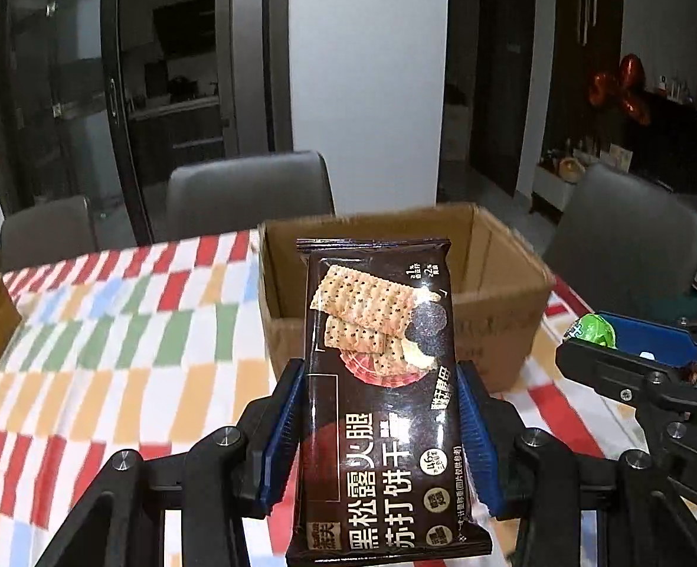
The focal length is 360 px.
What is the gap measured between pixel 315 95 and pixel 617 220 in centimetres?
107.6

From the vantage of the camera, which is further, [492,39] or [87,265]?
[492,39]

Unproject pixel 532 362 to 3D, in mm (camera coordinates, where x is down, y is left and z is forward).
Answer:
(95, -213, 379)

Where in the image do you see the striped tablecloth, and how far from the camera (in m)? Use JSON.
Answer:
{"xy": [90, 348], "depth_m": 0.415}

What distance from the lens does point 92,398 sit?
1.133 ft

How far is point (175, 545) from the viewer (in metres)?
0.222

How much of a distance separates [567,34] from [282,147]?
6.830 feet

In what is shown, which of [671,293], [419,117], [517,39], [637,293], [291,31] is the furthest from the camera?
[517,39]

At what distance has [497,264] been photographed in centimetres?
34.9

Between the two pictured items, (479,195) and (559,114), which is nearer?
(559,114)

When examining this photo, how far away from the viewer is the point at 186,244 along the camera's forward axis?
2.120 ft

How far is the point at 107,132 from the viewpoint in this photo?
1.245 metres

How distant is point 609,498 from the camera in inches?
2.20

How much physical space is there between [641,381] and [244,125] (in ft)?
5.290

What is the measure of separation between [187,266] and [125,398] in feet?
0.918

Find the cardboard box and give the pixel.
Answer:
[509,283]

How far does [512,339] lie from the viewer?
0.287 m

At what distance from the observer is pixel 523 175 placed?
251.9 cm

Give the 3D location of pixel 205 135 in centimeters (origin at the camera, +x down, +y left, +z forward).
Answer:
(-135.8, 135.5, 300.3)

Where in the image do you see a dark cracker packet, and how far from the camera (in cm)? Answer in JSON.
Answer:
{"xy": [379, 395], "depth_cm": 10.7}
